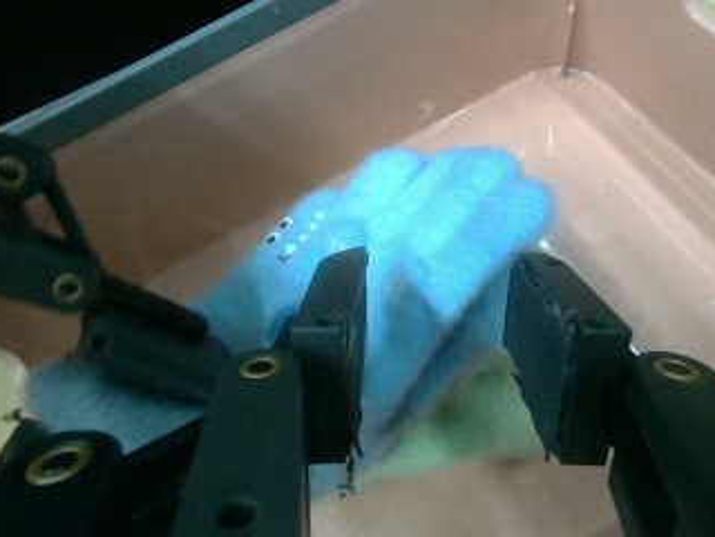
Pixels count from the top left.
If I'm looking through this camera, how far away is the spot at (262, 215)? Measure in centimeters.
23.1 centimeters
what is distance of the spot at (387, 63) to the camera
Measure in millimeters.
195 millimeters
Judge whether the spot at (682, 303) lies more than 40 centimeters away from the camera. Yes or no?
No
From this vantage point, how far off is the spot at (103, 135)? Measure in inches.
6.8 inches
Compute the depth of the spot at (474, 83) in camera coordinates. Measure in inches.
8.7 inches
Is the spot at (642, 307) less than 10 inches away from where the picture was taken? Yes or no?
Yes
